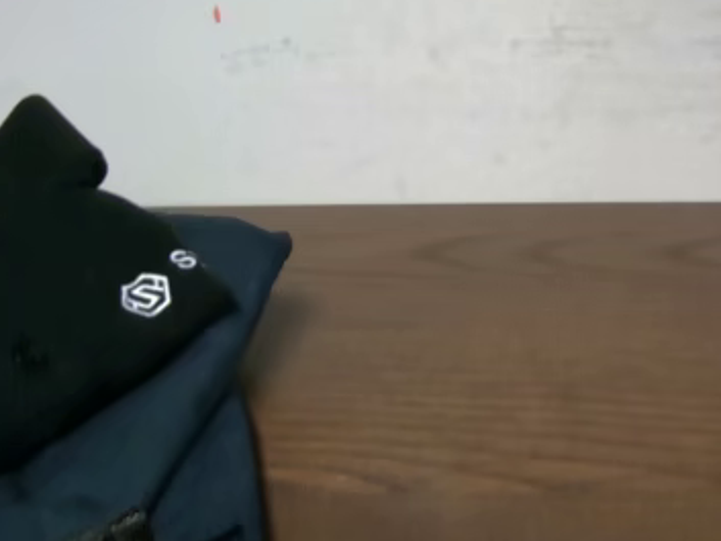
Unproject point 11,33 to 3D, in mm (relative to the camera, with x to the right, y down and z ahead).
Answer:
(-279, -192, 601)

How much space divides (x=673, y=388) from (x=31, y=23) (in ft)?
1.860

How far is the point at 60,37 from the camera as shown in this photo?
23.47 inches

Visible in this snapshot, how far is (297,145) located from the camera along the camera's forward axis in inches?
23.78

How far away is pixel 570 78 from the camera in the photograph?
0.536m

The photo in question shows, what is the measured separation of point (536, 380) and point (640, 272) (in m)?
0.155

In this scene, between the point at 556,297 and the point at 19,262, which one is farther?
the point at 556,297

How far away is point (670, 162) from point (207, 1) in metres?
0.408

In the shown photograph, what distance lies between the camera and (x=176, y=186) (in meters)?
0.643

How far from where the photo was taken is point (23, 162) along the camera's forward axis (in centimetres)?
36.6

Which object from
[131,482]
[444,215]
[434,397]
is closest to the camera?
[131,482]

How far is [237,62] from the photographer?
0.579 meters

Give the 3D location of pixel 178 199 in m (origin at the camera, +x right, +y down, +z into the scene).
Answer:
(-0.163, -0.065, 0.649)

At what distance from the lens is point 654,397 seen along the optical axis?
0.350m

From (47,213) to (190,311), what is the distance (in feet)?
0.281

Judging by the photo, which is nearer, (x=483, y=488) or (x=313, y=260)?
(x=483, y=488)

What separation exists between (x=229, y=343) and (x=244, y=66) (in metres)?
0.322

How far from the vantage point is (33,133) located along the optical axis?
1.240 feet

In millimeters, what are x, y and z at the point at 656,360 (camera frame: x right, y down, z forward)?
(179, 54, 377)

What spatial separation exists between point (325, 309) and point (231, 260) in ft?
0.383

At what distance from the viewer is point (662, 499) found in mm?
287

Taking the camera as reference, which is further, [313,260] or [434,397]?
[313,260]

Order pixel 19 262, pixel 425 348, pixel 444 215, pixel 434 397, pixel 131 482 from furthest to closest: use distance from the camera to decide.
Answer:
pixel 444 215 > pixel 425 348 > pixel 434 397 > pixel 19 262 > pixel 131 482
